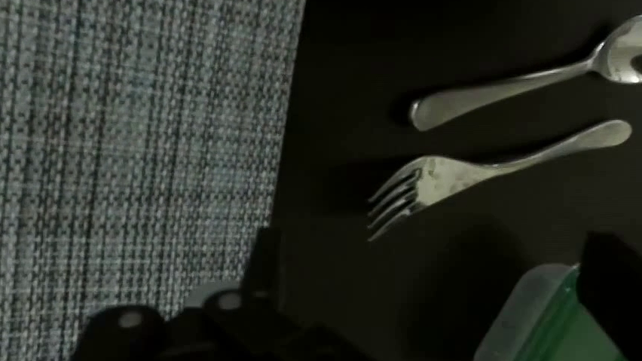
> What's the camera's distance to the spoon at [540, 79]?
24.5 cm.
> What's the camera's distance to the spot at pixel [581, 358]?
26.2 cm.
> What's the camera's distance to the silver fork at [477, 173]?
24.1 cm.
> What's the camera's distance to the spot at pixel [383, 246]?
22.3 cm.
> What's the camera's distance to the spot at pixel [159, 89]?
16.1 cm.
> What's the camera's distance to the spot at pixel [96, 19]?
14.8 cm.
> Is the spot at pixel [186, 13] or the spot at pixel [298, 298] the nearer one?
The spot at pixel [186, 13].
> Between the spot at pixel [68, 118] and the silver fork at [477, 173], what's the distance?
16.4 cm.
